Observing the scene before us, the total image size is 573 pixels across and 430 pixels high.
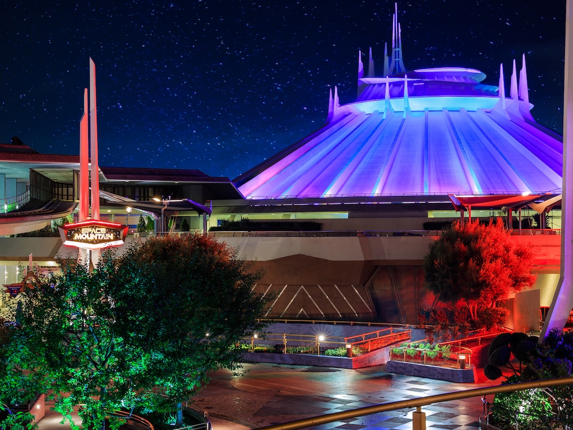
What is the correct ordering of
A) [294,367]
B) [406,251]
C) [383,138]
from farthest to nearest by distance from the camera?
1. [383,138]
2. [406,251]
3. [294,367]

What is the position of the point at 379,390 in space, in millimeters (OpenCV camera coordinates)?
(2825, 5317, 21930)

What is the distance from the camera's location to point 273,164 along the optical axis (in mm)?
60391

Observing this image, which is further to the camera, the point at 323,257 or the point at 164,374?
the point at 323,257

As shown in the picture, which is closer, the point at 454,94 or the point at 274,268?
the point at 274,268

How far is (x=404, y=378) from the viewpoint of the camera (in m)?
24.0

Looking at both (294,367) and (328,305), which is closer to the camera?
(294,367)

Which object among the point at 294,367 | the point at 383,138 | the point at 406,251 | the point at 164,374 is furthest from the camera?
the point at 383,138

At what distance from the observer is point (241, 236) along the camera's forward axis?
37.7m

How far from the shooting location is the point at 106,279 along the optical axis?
15.7 metres

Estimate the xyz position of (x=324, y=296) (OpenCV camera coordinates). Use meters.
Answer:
(1.92, 4.15, 36.80)

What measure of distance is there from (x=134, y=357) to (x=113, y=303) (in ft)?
5.01

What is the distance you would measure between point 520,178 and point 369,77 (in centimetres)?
2514

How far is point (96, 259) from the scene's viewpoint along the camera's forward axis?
24.5m

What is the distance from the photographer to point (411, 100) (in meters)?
66.2

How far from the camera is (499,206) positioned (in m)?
36.4

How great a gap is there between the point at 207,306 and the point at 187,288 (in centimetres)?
228

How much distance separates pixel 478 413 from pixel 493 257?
1297 centimetres

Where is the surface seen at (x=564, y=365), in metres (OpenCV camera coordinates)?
(3.86, 2.10, 10.17)

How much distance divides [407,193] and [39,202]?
24.0 m

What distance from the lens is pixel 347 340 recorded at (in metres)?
32.0

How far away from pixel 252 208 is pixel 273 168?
9211 millimetres

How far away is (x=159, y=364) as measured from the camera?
15350 mm
